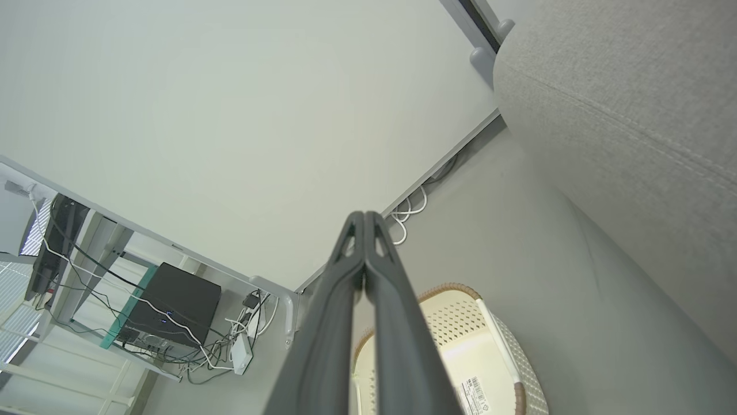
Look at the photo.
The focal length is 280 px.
Can you tell how far the seat near (622,114) is from the camera? A rough figure will do.
=> Around 0.20 meters.
What's the difference between how far the spot at pixel (414,255) is and how far the spot at pixel (630,40) is from the camera? A rough figure will do.
=> Around 0.59 meters.
At what distance from the camera does the basket near (461,346) appear? A rough figure will do.
=> Around 0.54 meters.
Between the spot at pixel (542,201) and the spot at pixel (109,380), which is at greater depth?
=> The spot at pixel (109,380).
What's the range from the camera to the spot at pixel (208,353)? A rough figure will do.
=> Around 1.60 meters.
